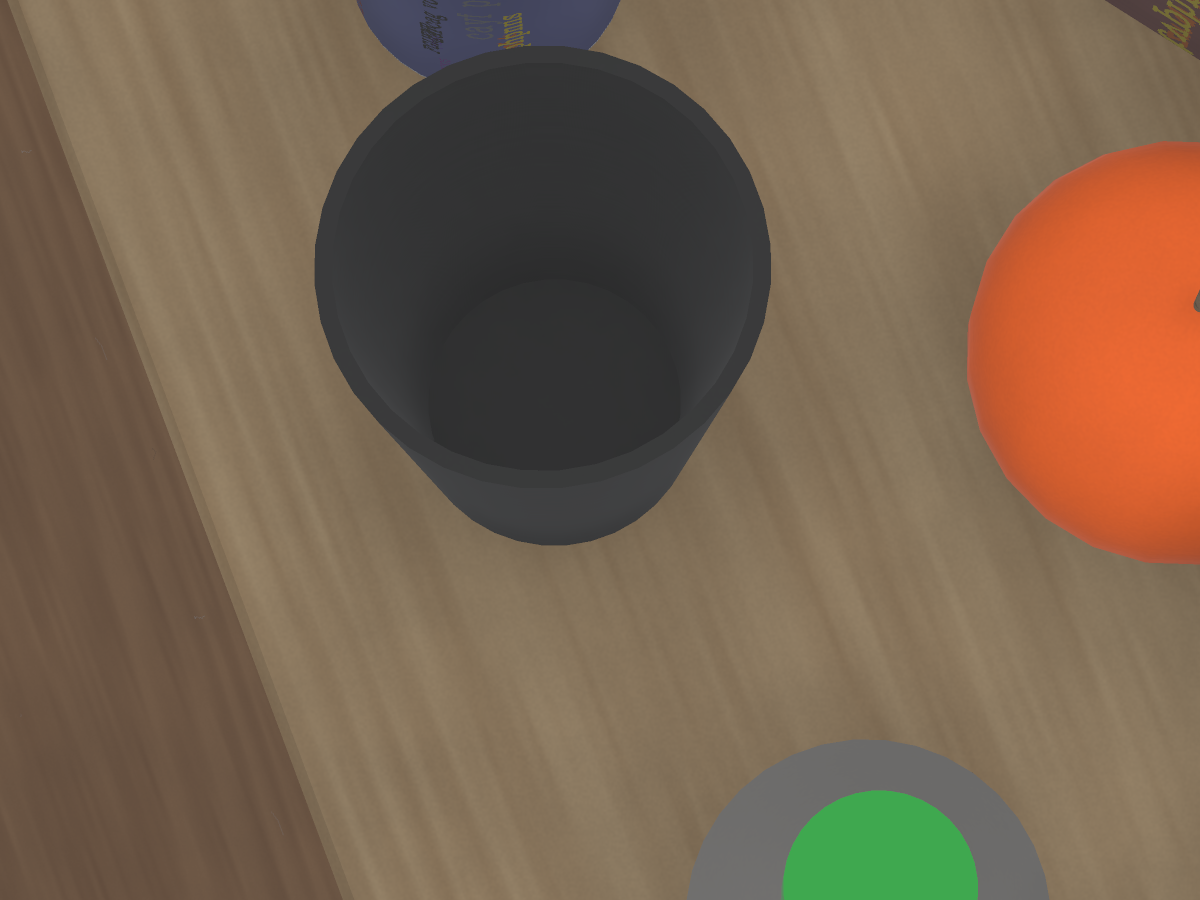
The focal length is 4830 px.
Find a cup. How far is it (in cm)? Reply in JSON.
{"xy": [544, 284], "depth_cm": 90.6}
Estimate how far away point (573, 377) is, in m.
0.90
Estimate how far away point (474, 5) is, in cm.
86.1
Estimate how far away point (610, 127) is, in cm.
83.0
